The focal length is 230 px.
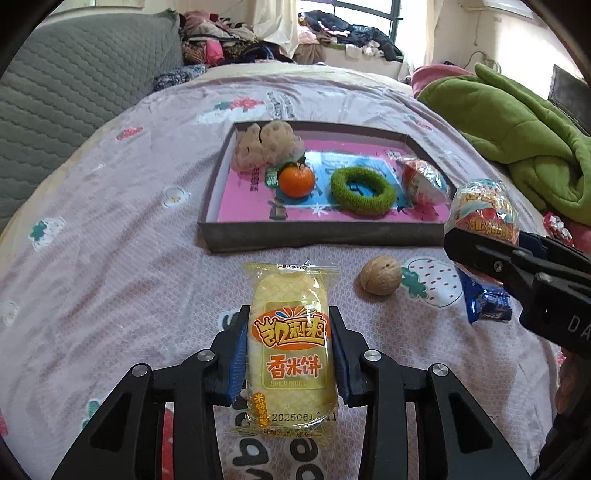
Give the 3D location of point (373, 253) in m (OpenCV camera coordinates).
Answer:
(0.074, 0.000, 0.199)

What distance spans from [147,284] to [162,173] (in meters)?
0.17

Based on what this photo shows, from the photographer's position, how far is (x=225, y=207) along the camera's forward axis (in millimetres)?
228

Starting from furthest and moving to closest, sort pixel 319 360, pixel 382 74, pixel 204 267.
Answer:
pixel 382 74
pixel 204 267
pixel 319 360

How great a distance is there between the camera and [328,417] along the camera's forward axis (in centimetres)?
7.8

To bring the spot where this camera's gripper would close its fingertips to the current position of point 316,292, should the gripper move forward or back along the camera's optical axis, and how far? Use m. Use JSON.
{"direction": "back", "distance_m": 0.019}

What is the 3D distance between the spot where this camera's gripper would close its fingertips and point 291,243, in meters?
0.08

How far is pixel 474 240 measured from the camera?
90 millimetres

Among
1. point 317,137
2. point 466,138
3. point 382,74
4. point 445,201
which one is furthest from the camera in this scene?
point 382,74

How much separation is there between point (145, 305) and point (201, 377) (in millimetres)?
123

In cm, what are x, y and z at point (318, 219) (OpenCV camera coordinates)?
(2.6, -3.4, 22.5)

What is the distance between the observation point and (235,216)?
0.722ft

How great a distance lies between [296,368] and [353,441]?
0.07 metres

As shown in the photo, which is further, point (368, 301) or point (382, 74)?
point (382, 74)

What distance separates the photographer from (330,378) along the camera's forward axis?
8.6 centimetres

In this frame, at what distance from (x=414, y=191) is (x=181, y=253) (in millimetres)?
254

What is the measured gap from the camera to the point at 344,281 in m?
0.18

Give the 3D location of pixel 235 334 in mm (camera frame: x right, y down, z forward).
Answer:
(-24, 35, 93)

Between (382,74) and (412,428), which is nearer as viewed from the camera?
(412,428)

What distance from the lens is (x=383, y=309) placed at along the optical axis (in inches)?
6.34

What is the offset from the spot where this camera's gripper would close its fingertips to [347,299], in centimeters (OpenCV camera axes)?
(4.2, 0.0, 3.7)

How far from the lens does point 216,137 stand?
12.88 inches

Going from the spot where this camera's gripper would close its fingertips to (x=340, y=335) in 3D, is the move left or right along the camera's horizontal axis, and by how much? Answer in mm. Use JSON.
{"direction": "right", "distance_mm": 21}

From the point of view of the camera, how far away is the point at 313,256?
0.632 feet

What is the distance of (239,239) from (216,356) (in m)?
0.12

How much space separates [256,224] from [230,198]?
3.06 inches

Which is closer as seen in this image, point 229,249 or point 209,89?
point 229,249
